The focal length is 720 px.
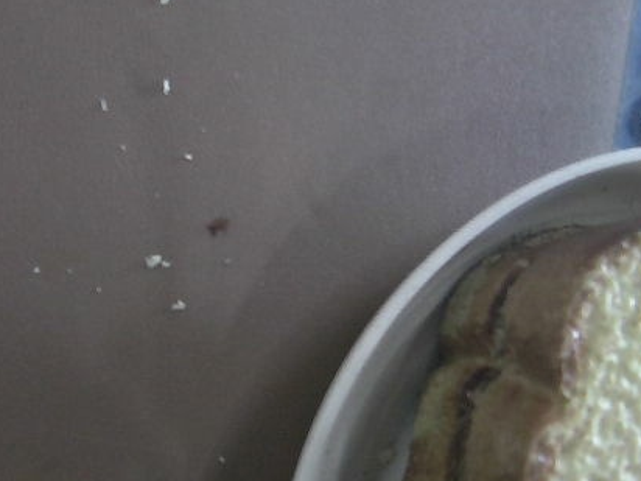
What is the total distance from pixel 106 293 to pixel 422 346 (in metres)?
0.07

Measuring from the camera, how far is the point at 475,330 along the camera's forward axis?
16.1 cm

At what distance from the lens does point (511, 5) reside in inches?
7.52

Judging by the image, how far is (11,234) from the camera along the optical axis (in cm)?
14.7

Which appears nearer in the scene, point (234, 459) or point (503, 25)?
point (234, 459)

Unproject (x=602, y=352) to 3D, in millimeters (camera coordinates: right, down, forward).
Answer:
(51, 21, 136)

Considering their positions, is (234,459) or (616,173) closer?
(234,459)

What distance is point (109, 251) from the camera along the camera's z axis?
0.15m

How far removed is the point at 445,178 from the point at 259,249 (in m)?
0.05

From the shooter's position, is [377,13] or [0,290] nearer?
[0,290]

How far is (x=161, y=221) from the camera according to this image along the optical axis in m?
0.16

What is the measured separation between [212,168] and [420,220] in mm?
54

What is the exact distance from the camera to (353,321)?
0.18 meters

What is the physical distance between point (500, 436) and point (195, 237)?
0.08 meters

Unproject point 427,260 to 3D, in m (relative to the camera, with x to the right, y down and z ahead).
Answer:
(0.026, 0.005, 0.180)

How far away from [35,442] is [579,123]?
157 millimetres

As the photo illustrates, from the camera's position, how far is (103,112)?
15.4 cm

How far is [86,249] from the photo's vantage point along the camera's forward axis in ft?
0.50

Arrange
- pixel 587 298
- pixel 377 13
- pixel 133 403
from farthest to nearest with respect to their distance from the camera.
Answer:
1. pixel 377 13
2. pixel 133 403
3. pixel 587 298

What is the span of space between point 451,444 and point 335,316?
0.132ft

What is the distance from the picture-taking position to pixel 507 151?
191mm

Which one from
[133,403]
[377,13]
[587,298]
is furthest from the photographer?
[377,13]

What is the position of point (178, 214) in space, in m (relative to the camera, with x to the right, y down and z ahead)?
(-0.032, -0.006, 0.160)
